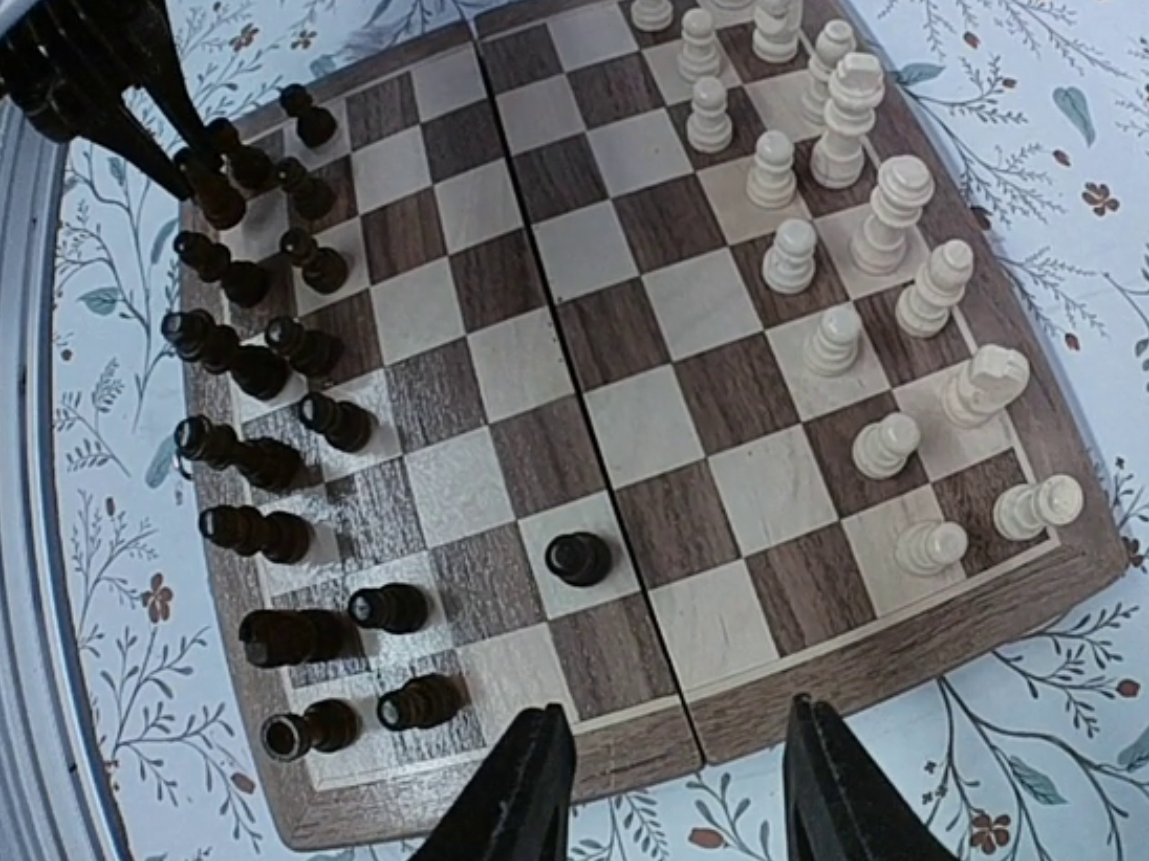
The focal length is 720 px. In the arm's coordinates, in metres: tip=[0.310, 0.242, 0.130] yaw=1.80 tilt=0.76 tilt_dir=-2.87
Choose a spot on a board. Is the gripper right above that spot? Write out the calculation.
Board: pixel (653, 411)
Where the gripper would land: (690, 671)
Offset right in the image ≈ -0.008 m
Offset up in the image ≈ 0.075 m
Image right, in the arm's axes = (cos(yaw), sin(yaw)) = (cos(1.80), sin(1.80)) = (-0.227, 0.974)
Image up, in the arm's axes = (-sin(yaw), cos(yaw)) = (-0.974, -0.227)
Move = offset right × image right + offset up × image up = -0.008 × (-0.227, 0.974) + 0.075 × (-0.974, -0.227) = (-0.071, -0.025) m
New position = tip + move = (0.310, 0.242) + (-0.071, -0.025) = (0.239, 0.217) m
Distance to move = √((-0.071)² + (-0.025)²) = 0.075 m
Lined up (within 0.02 m)? 0.075 ≥ 0.02, so no
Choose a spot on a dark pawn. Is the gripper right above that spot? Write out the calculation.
Dark pawn: pixel (317, 124)
Where the gripper would land: (690, 671)
Offset right in the image ≈ -0.136 m
Offset up in the image ≈ 0.191 m
Image right, in the arm's axes = (cos(yaw), sin(yaw)) = (cos(1.80), sin(1.80)) = (-0.227, 0.974)
Image up, in the arm's axes = (-sin(yaw), cos(yaw)) = (-0.974, -0.227)
Move = offset right × image right + offset up × image up = -0.136 × (-0.227, 0.974) + 0.191 × (-0.974, -0.227) = (-0.155, -0.176) m
New position = tip + move = (0.310, 0.242) + (-0.155, -0.176) = (0.155, 0.066) m
Distance to move = √((-0.155)² + (-0.176)²) = 0.235 m
Lined up (within 0.02 m)? 0.235 ≥ 0.02, so no
